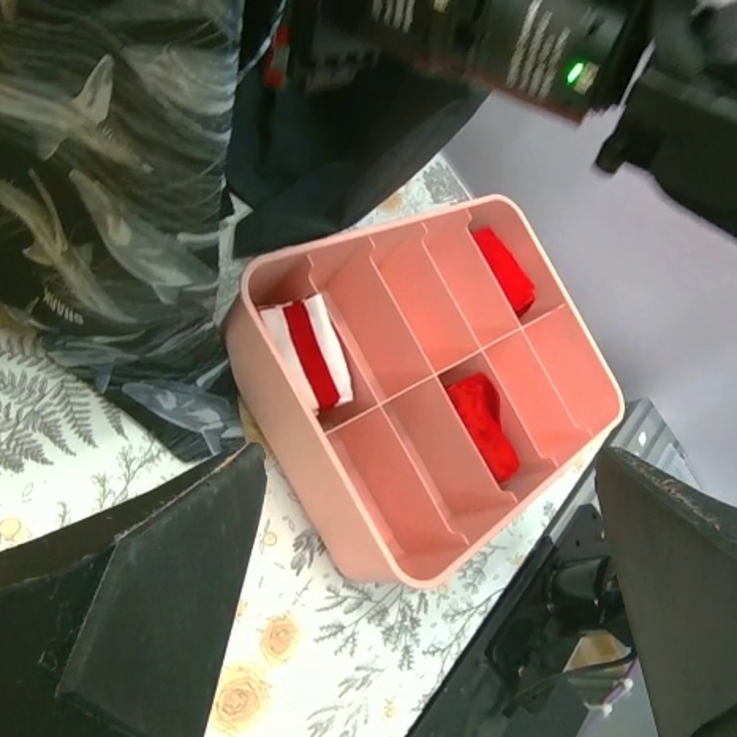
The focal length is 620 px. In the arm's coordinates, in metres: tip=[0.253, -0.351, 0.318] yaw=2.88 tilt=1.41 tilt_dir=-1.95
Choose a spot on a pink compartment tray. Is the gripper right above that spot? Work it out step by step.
Pink compartment tray: at (386, 470)
Going straight down, the gripper lands at: (123, 605)
Gap right in the image ≈ 0.145 m
Gap up in the image ≈ 0.103 m
Image right, in the arm's axes = (cos(yaw), sin(yaw)) = (cos(2.88), sin(2.88)) = (-0.966, 0.259)
Image up, in the arm's axes = (-sin(yaw), cos(yaw)) = (-0.259, -0.966)
Move = gap right * image right + gap up * image up = 0.145 * (-0.966, 0.259) + 0.103 * (-0.259, -0.966) = (-0.167, -0.062) m
New position = tip + move = (0.253, -0.351) + (-0.167, -0.062) = (0.086, -0.413) m
Length of the move = sqrt((-0.167)^2 + (-0.062)^2) = 0.178 m
Lined up (within 0.02 m)? 0.178 >= 0.02, so no
